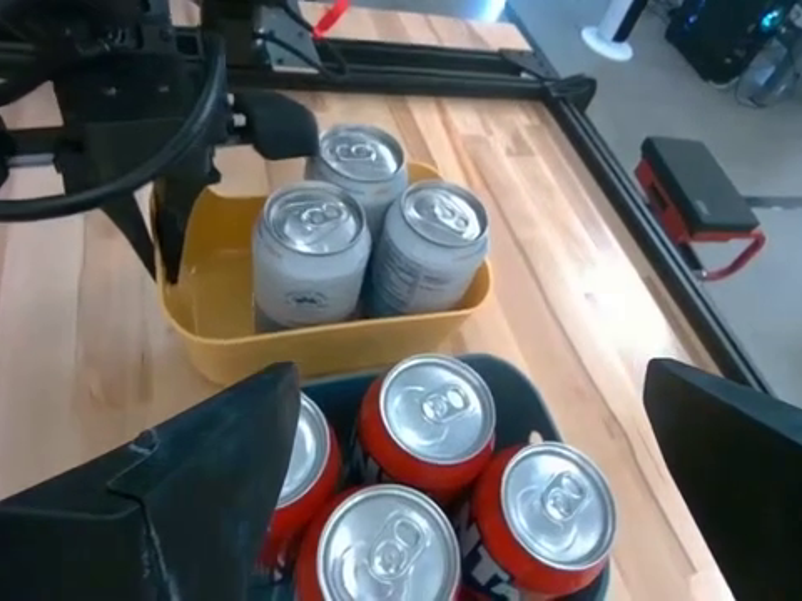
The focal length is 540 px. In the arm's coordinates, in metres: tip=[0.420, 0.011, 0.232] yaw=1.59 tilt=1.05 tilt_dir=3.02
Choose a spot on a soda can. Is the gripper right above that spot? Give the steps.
Soda can: pixel (380, 553)
Where the gripper would land: (388, 545)
Offset right in the picture ≈ -0.003 m
Offset up in the picture ≈ -0.004 m
Picture right, in the arm's axes = (cos(yaw), sin(yaw)) = (cos(1.59), sin(1.59)) = (-0.019, 1.000)
Picture up, in the arm's axes = (-sin(yaw), cos(yaw)) = (-1.000, -0.019)
Move = offset right × picture right + offset up × picture up = -0.003 × (-0.019, 1.000) + (-0.004) × (-1.000, -0.019) = (0.004, -0.003) m
Goal = tip + move = (0.420, 0.011) + (0.004, -0.003) = (0.424, 0.008) m
Distance to move = √(0.004² + (-0.003)²) = 0.005 m
Lined up (within 0.02 m)? 0.005 < 0.02, so yes
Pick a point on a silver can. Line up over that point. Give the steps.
Silver can: pixel (309, 232)
Where the gripper would land: (388, 545)
Offset right in the picture ≈ -0.052 m
Offset up in the picture ≈ 0.152 m
Picture right, in the arm's axes = (cos(yaw), sin(yaw)) = (cos(1.59), sin(1.59)) = (-0.019, 1.000)
Picture up, in the arm's axes = (-sin(yaw), cos(yaw)) = (-1.000, -0.019)
Move = offset right × picture right + offset up × picture up = -0.052 × (-0.019, 1.000) + 0.152 × (-1.000, -0.019) = (-0.151, -0.055) m
Goal = tip + move = (0.420, 0.011) + (-0.151, -0.055) = (0.269, -0.044) m
Distance to move = √((-0.151)² + (-0.055)²) = 0.161 m
Lined up already (within 0.02 m)? 0.161 ≥ 0.02, so no
